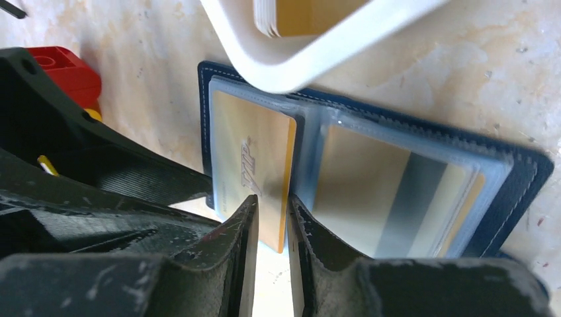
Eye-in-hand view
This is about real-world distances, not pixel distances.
**Please determine how far apart the point at (536, 256) and the point at (120, 24) are. Tell me briefly.**
Somewhere around 25.7cm.

**Find the distance between the point at (441, 140) and the camera. Answer in a sentence.**
I'd estimate 10.8cm.

**camera to the point at (221, 215) distance pls
Answer in a sentence.**
It's about 18.9cm away.

**distance camera the point at (448, 56)
Tell me briefly.**
9.9cm, roughly.

